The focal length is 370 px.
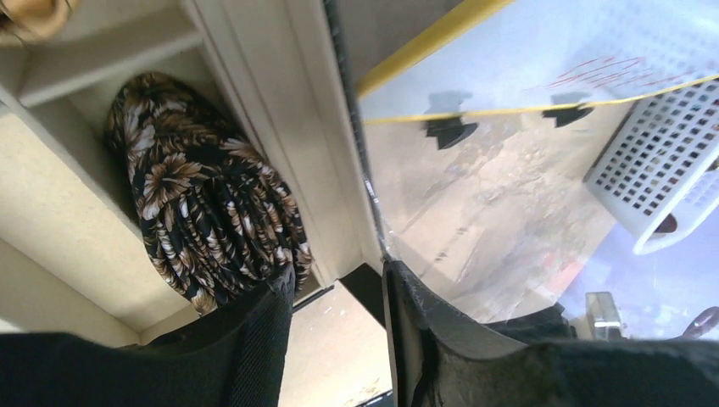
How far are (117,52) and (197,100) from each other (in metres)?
0.040

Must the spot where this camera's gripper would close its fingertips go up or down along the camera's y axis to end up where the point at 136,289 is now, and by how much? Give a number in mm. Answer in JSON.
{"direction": "down", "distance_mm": 24}

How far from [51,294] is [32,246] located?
25 mm

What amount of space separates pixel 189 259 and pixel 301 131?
0.237ft

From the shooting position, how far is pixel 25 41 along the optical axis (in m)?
0.086

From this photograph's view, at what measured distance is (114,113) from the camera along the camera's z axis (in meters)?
0.150

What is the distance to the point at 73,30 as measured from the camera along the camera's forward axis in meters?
0.114

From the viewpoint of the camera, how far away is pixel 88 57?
11.5 centimetres

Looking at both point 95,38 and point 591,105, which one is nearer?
point 95,38

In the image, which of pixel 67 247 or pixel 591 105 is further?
pixel 591 105

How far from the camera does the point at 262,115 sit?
0.148 meters

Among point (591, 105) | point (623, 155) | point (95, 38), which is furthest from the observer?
point (623, 155)

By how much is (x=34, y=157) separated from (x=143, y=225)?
0.070m

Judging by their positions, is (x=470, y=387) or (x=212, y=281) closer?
(x=470, y=387)

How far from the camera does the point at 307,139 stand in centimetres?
16.7

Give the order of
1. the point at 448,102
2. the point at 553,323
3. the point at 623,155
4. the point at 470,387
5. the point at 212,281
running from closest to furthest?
1. the point at 470,387
2. the point at 212,281
3. the point at 448,102
4. the point at 553,323
5. the point at 623,155

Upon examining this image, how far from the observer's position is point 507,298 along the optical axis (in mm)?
608

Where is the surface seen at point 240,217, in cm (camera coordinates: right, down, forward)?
(-5.7, 0.5, 16.7)

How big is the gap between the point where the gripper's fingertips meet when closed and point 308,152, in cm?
5.9

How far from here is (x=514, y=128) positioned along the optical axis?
0.332m

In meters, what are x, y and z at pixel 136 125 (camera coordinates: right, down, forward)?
(-0.089, -0.031, 0.140)

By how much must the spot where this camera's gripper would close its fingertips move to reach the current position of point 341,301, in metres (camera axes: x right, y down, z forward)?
(-0.015, 0.064, 0.197)

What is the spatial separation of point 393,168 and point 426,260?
0.480 ft

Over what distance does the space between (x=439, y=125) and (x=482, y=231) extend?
0.207m

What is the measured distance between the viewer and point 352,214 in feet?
0.682

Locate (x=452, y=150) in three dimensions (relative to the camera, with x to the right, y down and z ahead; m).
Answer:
(0.073, -0.047, 0.303)

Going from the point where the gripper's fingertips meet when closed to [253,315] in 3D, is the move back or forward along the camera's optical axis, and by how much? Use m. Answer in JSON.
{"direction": "back", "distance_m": 0.058}
